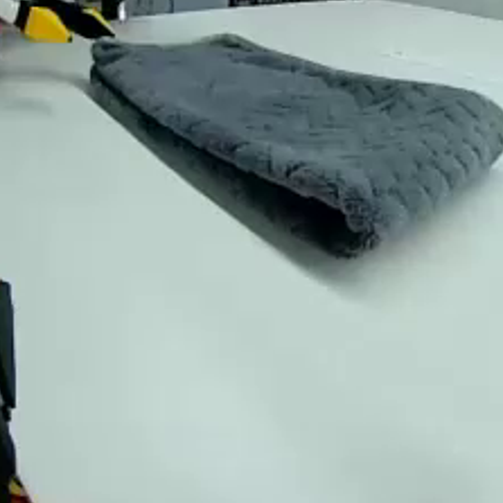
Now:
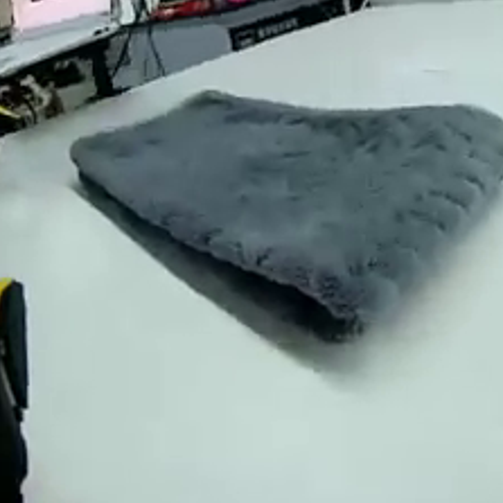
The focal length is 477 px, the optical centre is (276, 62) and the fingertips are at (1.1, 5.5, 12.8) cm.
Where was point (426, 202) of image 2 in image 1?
[439, 157]
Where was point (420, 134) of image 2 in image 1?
[434, 104]
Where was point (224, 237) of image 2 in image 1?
[252, 149]
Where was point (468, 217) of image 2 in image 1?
[466, 180]
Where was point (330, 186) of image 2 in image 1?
[347, 129]
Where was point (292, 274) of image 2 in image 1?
[320, 186]
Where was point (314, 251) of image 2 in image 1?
[343, 171]
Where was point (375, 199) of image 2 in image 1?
[392, 146]
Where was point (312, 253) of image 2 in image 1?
[341, 172]
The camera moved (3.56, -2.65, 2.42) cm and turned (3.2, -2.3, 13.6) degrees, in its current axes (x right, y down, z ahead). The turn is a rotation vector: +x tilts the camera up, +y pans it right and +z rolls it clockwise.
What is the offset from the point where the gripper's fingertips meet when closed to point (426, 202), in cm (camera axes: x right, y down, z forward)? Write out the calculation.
Same point in image 1: (439, 157)
Lens distortion: too large to triangulate
Depth: about 21.2 cm
Right of the camera: about 7.1 cm
Down from the camera: about 6.7 cm
Offset = (right, down, depth) - fingertips = (7.1, 6.7, 21.2) - (1.1, 5.5, 12.8) = (6.0, 1.2, 8.4) cm
Between the fingers? no
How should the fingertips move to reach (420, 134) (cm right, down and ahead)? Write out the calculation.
Same point in image 1: (434, 104)
Lens distortion: small
With the camera's turn undone = (434, 104) rotated by (-3.2, 2.3, -13.6) degrees = (465, 90)
Disparity in x = 465 - 420 = 45 px
Pixels from centre = 465 - 276 = 189 px
Depth = (focal length * move right - pixels from centre * move ahead) / disparity = (477 * 3.56 - 189 * 2.42) / 45 = (1698.12 - 457.38) / 45 = 1240.74 / 45 = 27.6 cm
Right of the camera: about 8.7 cm
Down from the camera: about 4.3 cm
Offset = (right, down, depth) - fingertips = (8.7, 4.3, 27.6) - (1.1, 5.5, 12.8) = (7.6, -1.2, 14.8) cm
Between the fingers? no
